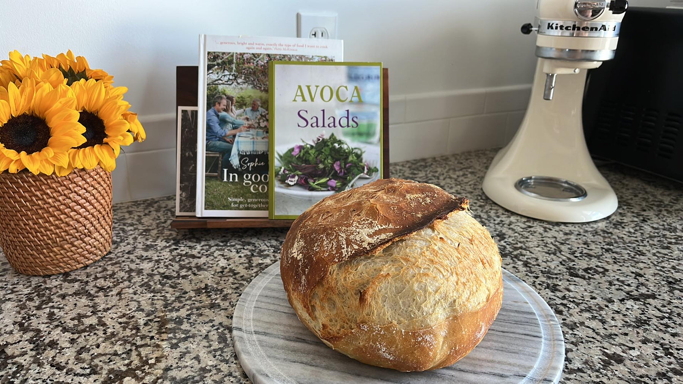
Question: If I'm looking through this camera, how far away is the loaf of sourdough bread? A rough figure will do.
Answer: Approximately 0.70m

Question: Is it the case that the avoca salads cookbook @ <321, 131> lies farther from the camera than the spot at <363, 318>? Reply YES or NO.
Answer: YES

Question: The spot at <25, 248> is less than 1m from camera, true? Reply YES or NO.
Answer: YES

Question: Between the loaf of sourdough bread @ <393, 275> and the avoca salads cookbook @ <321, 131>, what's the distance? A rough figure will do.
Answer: Approximately 0.33m

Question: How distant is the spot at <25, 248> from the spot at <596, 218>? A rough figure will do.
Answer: Approximately 0.77m

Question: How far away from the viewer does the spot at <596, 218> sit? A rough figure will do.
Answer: Approximately 1.05m

